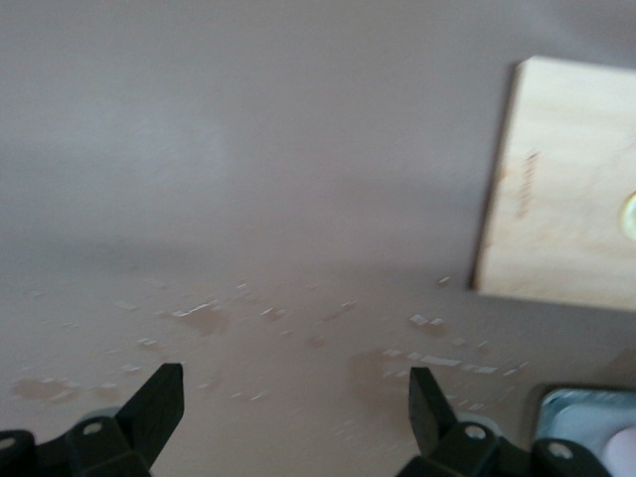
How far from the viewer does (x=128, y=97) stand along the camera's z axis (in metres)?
0.375

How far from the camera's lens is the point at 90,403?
0.437 meters

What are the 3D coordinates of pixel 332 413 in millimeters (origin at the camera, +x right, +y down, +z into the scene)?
(13, 201, 450)

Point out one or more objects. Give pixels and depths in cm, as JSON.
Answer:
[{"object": "board", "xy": [567, 188], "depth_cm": 39.1}]

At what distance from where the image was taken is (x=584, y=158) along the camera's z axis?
0.385 meters

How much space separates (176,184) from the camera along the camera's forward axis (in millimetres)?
393

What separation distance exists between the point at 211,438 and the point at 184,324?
146 millimetres

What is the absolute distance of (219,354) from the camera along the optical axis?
430mm

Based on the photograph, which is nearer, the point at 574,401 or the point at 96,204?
the point at 96,204

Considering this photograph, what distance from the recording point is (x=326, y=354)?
17.12 inches

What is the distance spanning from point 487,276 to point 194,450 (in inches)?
15.43

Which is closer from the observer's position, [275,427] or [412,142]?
[412,142]

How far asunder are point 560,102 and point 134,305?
0.485 metres

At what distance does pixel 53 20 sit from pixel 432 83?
368mm

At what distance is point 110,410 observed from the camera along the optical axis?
435mm

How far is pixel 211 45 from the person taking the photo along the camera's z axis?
0.369 metres

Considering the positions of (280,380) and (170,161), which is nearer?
(170,161)

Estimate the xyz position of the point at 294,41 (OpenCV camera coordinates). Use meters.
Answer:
(-0.026, -0.195, 0.371)
